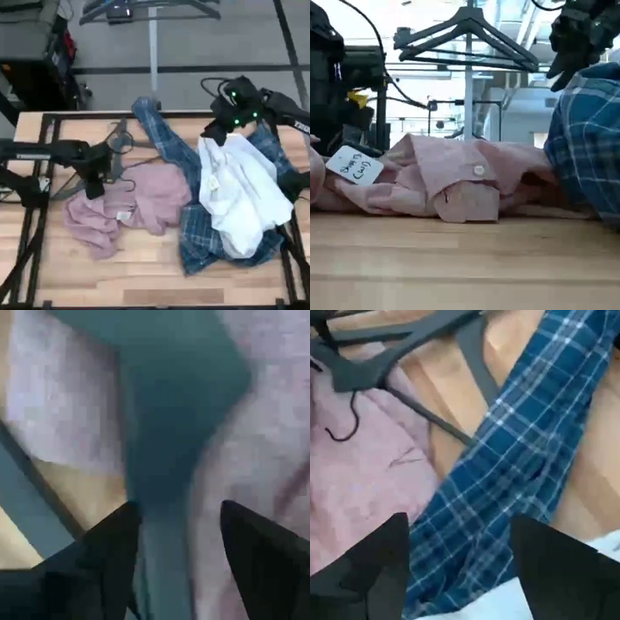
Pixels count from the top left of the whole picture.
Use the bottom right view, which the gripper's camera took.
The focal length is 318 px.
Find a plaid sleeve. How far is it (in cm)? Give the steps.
Location: (515, 473)
Endpoints: (476, 433), (563, 486)
Size in pixels = √((563 − 476)² + (486 − 433)²) = 102 px
True size ≈ 10.0 cm
Distance from the camera = focal length × true size ÷ size in pixels = 318 × 10.0 ÷ 102 = 31.2 cm
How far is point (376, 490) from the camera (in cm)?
33.8
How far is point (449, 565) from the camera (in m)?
0.267
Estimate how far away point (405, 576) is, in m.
0.094
